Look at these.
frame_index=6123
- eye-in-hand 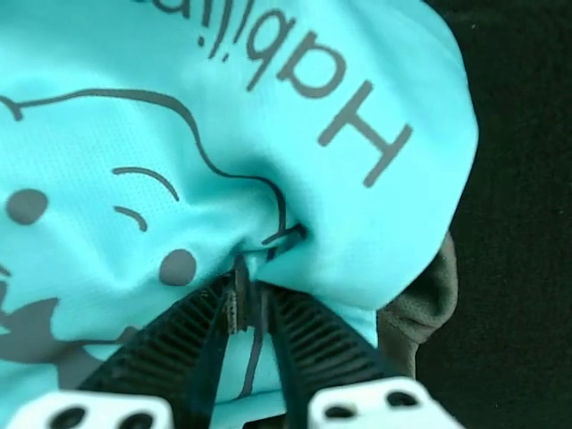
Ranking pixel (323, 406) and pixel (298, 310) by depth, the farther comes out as pixel (298, 310).
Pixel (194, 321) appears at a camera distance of 101 millimeters.
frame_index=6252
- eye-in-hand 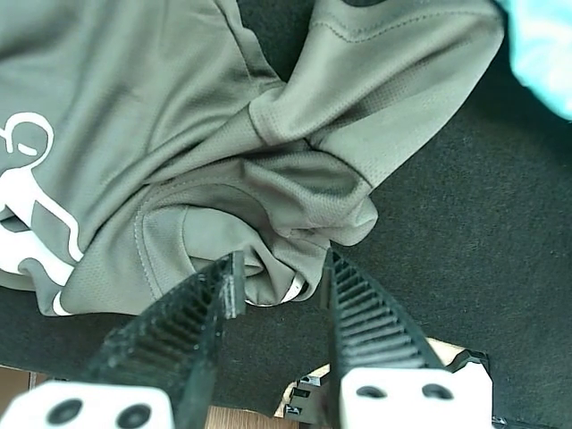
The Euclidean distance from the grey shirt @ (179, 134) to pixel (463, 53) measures 121 millimeters.
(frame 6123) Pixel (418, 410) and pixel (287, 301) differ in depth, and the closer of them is pixel (418, 410).
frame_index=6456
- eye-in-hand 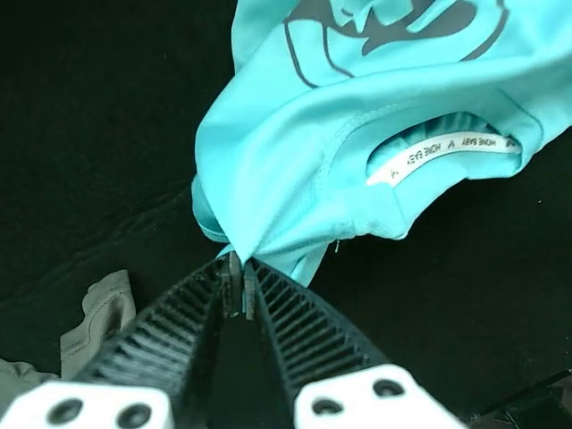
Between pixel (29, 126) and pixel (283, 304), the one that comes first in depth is pixel (283, 304).
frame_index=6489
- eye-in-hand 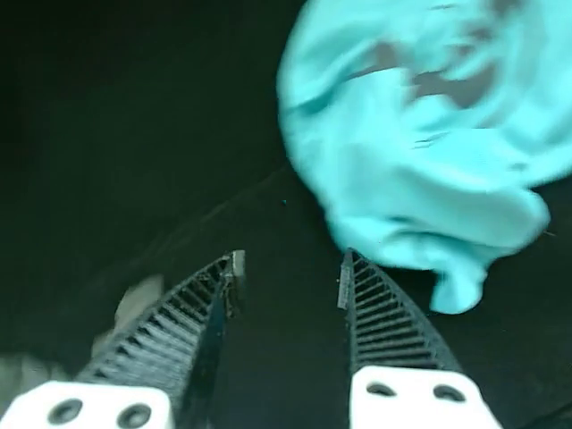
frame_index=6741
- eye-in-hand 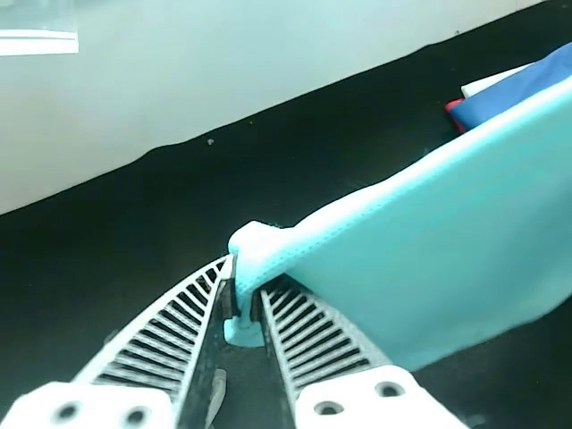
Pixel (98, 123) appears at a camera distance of 549 millimeters.
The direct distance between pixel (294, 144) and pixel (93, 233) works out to 329 millimeters.
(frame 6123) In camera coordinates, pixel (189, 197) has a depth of 126 millimeters.
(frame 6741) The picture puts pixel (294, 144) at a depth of 622 millimeters.
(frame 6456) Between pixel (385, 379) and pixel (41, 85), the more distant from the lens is pixel (41, 85).
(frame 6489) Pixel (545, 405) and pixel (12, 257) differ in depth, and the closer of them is pixel (545, 405).
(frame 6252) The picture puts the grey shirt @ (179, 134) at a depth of 177 millimeters.
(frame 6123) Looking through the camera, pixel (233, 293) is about 122 millimeters away.
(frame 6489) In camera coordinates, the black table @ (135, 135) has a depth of 306 millimeters.
